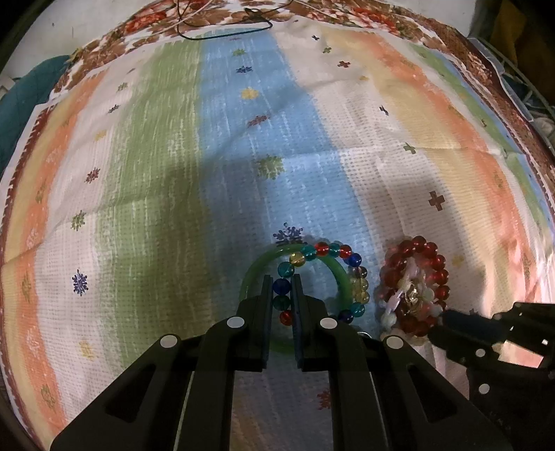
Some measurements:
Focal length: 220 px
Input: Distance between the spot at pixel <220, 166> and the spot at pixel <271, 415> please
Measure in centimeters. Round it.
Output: Around 19 cm
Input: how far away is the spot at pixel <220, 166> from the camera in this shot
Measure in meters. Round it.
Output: Around 0.17 m
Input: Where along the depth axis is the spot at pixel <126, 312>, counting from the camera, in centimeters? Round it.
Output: Around 12 cm
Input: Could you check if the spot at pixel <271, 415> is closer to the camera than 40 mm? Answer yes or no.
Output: No
